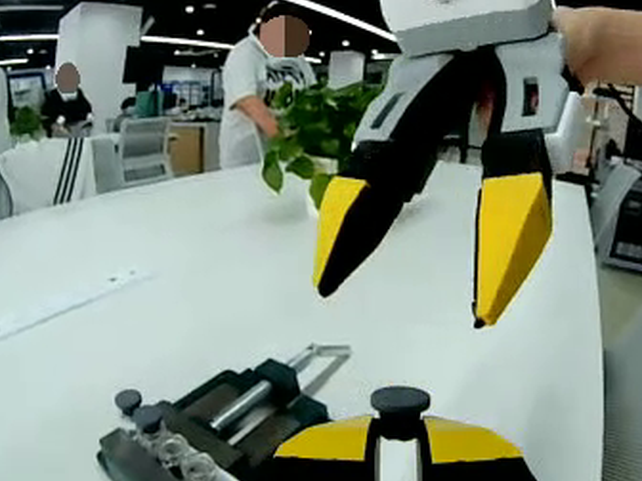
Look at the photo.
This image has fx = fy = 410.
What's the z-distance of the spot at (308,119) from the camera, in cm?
77.3 centimetres.
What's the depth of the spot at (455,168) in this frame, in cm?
164.8 centimetres.
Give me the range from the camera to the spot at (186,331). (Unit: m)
0.424 metres.
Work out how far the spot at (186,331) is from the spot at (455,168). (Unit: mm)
1479 millimetres.
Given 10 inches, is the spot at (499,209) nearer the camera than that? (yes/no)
Yes.
